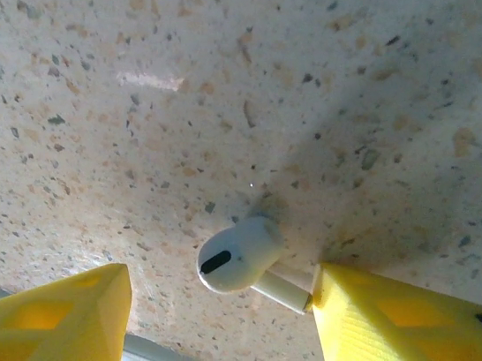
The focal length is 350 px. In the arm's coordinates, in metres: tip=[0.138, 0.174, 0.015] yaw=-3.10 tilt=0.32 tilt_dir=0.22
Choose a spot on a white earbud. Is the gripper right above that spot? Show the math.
White earbud: at (235, 259)
Spot straight below the gripper: (220, 281)
Offset right in the image ≈ 0.004 m
Offset up in the image ≈ 0.012 m
Image right, in the arm's axes = (cos(yaw), sin(yaw)) = (cos(-3.10), sin(-3.10)) = (-0.999, -0.042)
Image up, in the arm's axes = (-sin(yaw), cos(yaw)) = (0.042, -0.999)
Move = offset right * image right + offset up * image up = 0.004 * (-0.999, -0.042) + 0.012 * (0.042, -0.999) = (-0.003, -0.012) m
Goal = tip + move = (0.138, 0.174) + (-0.003, -0.012) = (0.135, 0.162) m
Distance to move = sqrt((-0.003)^2 + (-0.012)^2) = 0.012 m
Lined up (within 0.02 m)? 0.012 < 0.02, so yes
